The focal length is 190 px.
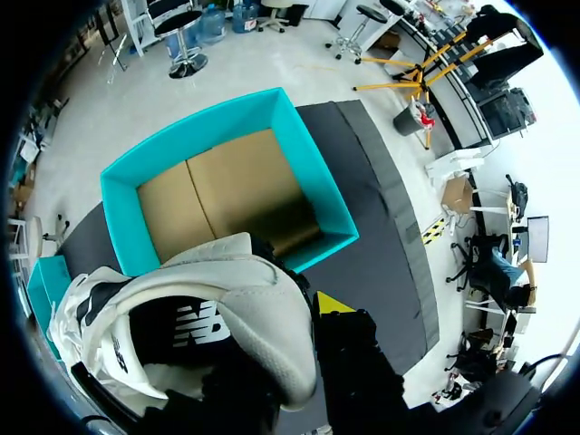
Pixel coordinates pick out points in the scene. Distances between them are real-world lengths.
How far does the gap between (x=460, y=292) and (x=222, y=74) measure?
3.48 metres

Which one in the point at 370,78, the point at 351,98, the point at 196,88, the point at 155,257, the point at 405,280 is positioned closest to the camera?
the point at 155,257

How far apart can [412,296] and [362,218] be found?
31.7cm

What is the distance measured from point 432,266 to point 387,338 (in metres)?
1.47

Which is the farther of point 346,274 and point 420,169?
point 420,169

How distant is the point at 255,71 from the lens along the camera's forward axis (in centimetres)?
119.4

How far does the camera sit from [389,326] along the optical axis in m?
0.47

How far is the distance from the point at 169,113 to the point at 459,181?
274.8cm

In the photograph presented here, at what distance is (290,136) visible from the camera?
0.34 m

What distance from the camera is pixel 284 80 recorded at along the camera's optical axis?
1.25 m

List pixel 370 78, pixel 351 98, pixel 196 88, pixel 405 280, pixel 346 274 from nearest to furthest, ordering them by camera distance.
pixel 346 274 → pixel 405 280 → pixel 196 88 → pixel 351 98 → pixel 370 78

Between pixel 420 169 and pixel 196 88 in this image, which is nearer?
pixel 196 88

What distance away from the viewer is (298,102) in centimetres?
126.9

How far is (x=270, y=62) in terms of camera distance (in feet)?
4.04

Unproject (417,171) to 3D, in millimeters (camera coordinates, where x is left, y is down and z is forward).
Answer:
(-1071, -488, 1531)

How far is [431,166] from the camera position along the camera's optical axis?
151.0 centimetres

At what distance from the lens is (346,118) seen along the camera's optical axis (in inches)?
18.40

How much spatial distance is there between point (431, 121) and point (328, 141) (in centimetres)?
148.8

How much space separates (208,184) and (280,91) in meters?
0.23

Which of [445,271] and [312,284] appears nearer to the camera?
[312,284]

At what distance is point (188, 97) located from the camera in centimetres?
104.2

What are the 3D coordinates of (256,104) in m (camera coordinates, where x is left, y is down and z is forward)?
(0.085, -0.214, 0.288)

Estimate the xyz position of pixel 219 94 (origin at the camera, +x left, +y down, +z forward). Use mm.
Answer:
(649, -988, 1114)
